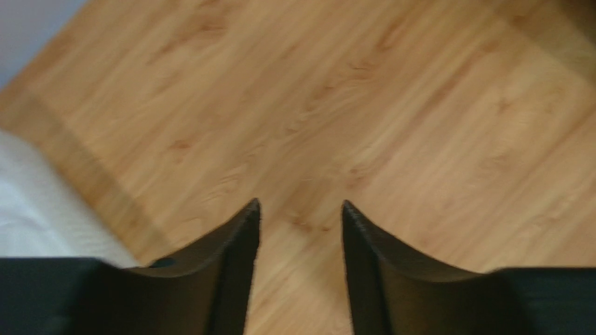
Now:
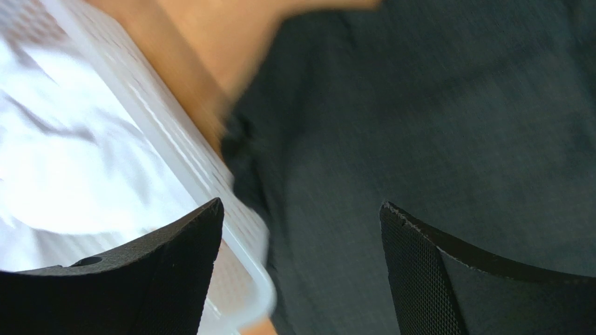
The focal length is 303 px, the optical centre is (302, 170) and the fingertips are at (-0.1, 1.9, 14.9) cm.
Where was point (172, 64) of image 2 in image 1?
[76, 169]
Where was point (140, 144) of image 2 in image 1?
[39, 235]
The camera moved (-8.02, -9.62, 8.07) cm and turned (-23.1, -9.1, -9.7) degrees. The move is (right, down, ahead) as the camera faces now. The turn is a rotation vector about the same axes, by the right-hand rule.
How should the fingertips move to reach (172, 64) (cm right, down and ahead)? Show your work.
Match in image 1: (76, 169)
Lens distortion: small
Corrected for the turn = (76, 169) rotated by (23.1, 9.1, 9.7) degrees = (138, 11)
Shift in y = 11 - 64 = -53 px
Pixels from centre = 11 - 170 = -159 px
Depth = (focal length * move down - pixels from centre * move ahead) / shift = (303 * (-9.62) - (-159) * 8.07) / (-53) = (-2914.86 - (-1283.13)) / (-53) = -1631.73 / (-53) = 30.8 cm
Right of the camera ≈ -13.3 cm
Down from the camera ≈ -10.9 cm
From the fingertips = (right, down, depth) - fingertips = (-13.3, -10.9, 30.8) - (-0.1, 1.9, 14.9) = (-13.2, -12.8, 15.9) cm
Between the fingers? no
